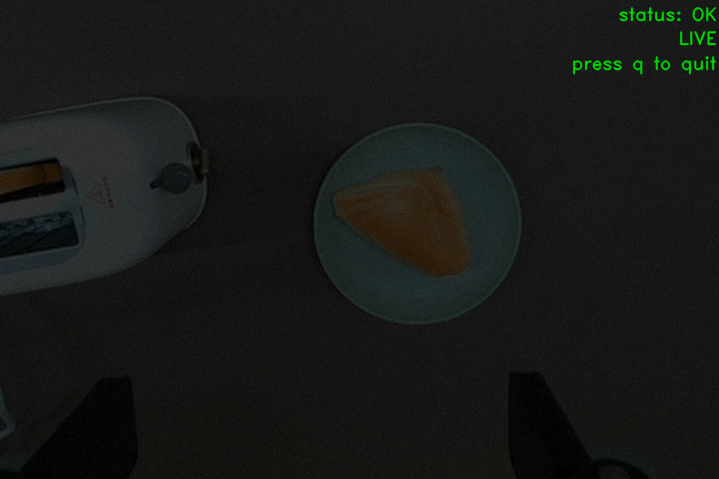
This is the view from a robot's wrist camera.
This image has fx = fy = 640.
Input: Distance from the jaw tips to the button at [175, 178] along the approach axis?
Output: 326 mm
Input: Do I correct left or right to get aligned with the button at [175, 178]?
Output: Left
